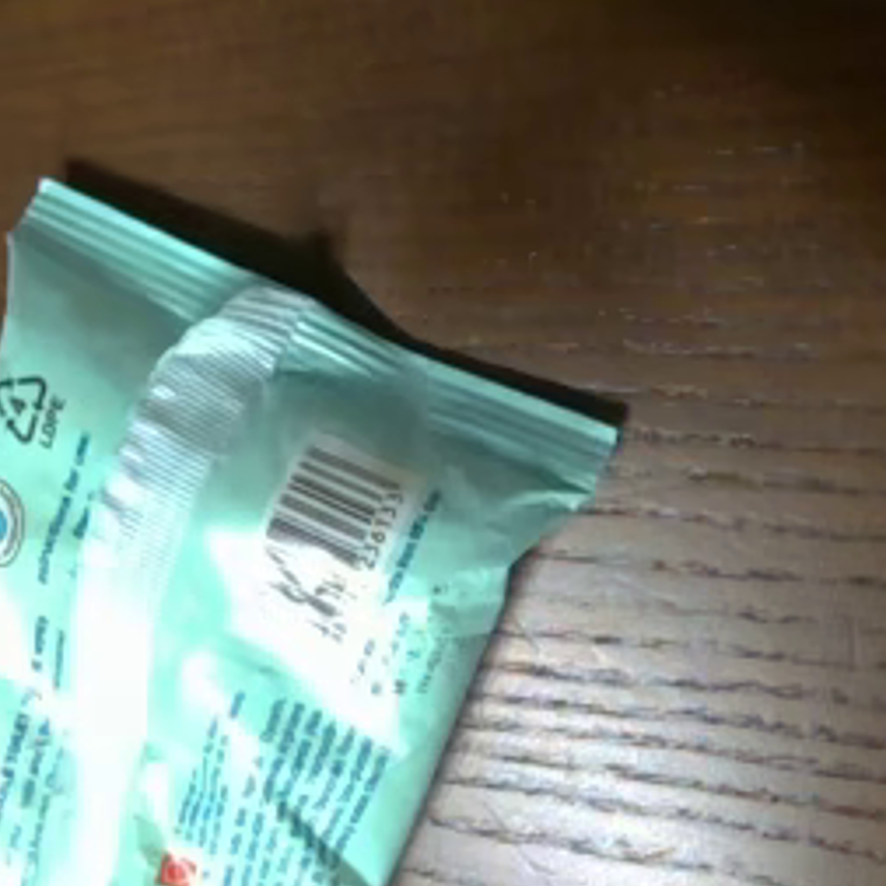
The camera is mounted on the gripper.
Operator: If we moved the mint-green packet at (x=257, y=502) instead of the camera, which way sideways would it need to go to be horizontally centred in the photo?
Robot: Right.
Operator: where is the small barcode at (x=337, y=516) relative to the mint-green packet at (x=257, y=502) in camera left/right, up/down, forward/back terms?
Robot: 0.4 in right; 0.1 in down; 0.1 in back.
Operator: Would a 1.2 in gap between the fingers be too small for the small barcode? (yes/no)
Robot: No.
